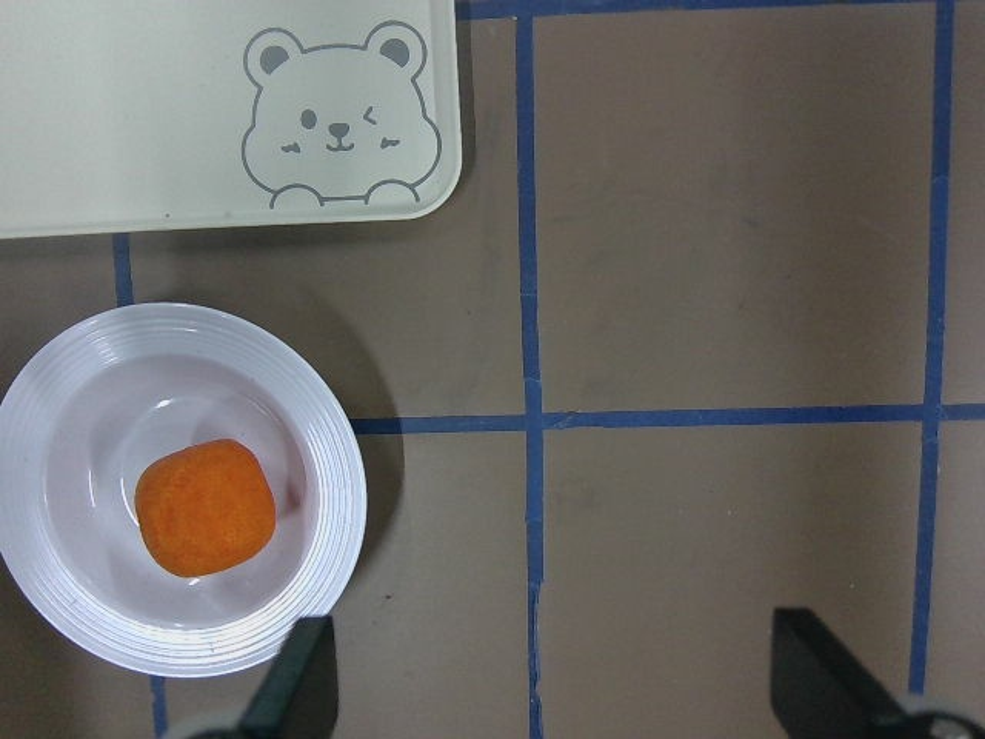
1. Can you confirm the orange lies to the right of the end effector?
No
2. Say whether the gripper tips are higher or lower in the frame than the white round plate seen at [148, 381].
Lower
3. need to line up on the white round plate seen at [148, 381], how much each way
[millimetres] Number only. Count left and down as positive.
(+215, -22)
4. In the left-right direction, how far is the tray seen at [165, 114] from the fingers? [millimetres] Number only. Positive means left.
+204
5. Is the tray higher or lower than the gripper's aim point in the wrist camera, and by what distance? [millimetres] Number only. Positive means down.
-176
